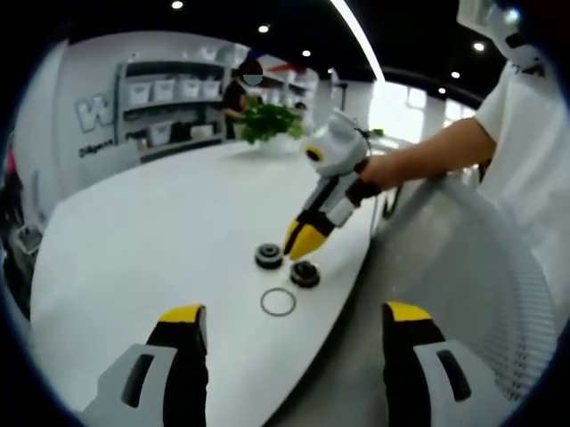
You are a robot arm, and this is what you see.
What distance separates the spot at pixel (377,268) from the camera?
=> ~28.1 cm.
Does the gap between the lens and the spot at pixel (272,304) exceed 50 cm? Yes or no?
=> No.
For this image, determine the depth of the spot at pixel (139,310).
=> ~17.3 cm.
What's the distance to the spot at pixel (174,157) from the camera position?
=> ~92.4 cm.
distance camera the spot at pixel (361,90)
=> ~382.2 cm.
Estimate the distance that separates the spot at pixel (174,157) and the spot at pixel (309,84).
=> ~380.4 cm.
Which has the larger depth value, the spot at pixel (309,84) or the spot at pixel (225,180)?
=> The spot at pixel (309,84).
